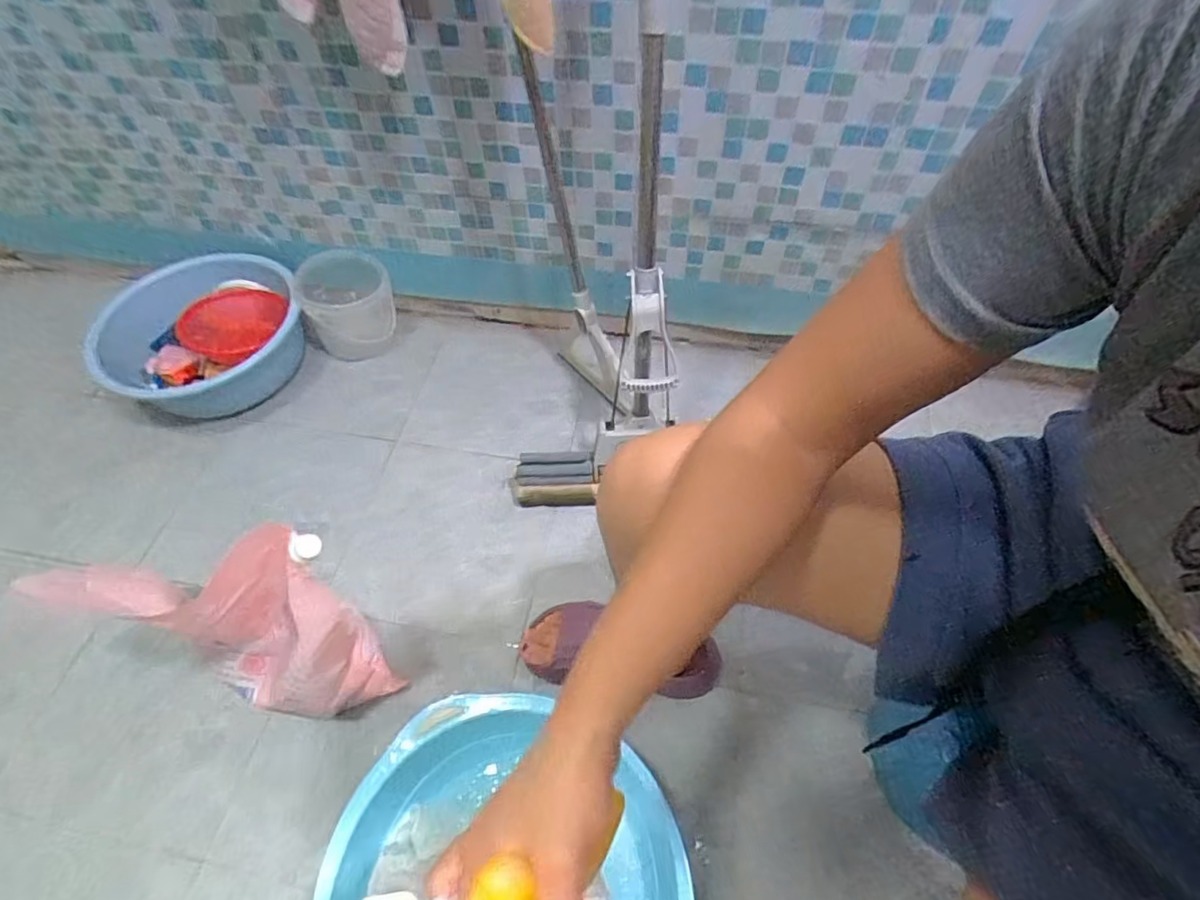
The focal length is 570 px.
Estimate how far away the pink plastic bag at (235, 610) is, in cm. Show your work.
Endpoints: (13, 586), (405, 684)
Real size ≈ 46.7 cm
Apparent size = √((405 - 13)² + (684 - 586)²) = 404 px
Depth = focal length · real size / apparent size = 570 · 46.7 / 404 = 65.9 cm
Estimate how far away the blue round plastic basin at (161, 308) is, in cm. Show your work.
Endpoints: (83, 342), (305, 342)
Real size ≈ 42.4 cm
Apparent size = 305 - 83 = 222 px
Depth = focal length · real size / apparent size = 570 · 42.4 / 222 = 108.9 cm
